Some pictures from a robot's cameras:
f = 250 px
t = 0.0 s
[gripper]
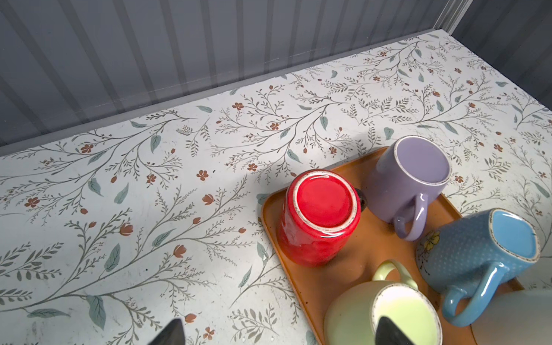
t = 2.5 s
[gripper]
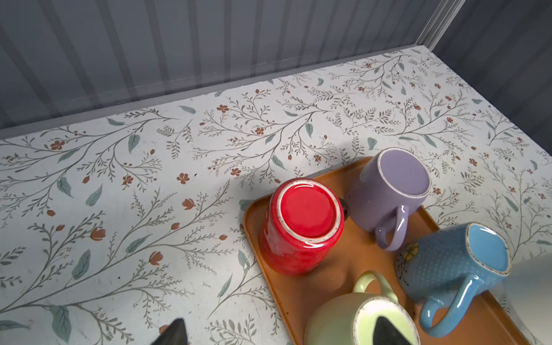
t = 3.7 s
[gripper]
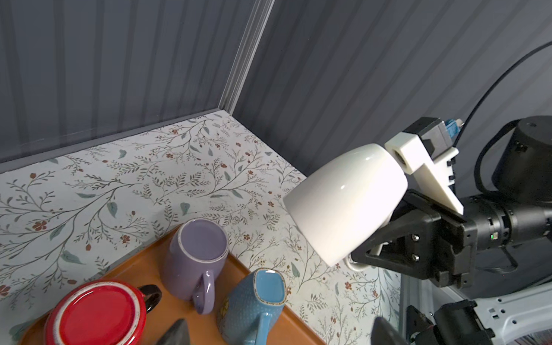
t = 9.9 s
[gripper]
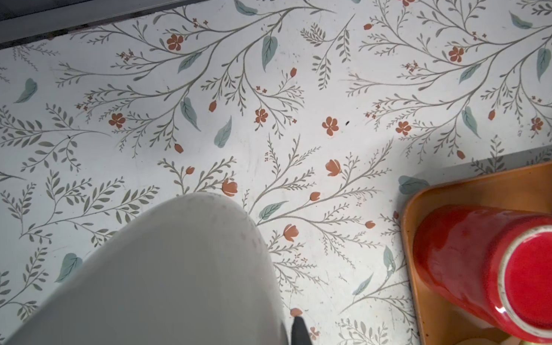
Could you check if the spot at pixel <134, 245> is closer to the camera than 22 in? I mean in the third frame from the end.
Yes

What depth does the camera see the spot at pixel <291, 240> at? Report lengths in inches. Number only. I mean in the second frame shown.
10

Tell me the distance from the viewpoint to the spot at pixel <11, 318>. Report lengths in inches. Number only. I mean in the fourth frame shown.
9

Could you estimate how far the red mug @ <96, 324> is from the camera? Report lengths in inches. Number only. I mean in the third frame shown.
9

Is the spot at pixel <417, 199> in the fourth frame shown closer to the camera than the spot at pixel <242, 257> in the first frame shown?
Yes

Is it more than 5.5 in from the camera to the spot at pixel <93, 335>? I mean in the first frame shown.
Yes

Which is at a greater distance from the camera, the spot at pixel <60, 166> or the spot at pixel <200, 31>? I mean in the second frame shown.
spot at pixel <200, 31>

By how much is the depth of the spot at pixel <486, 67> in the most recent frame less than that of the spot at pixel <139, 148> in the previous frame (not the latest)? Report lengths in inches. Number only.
11

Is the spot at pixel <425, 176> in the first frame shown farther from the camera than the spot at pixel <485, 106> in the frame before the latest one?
No

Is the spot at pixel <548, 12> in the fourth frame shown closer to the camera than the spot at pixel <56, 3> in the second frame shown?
Yes

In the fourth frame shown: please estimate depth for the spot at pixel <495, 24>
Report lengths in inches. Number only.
10

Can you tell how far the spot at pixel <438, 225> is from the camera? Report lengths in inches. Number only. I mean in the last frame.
9

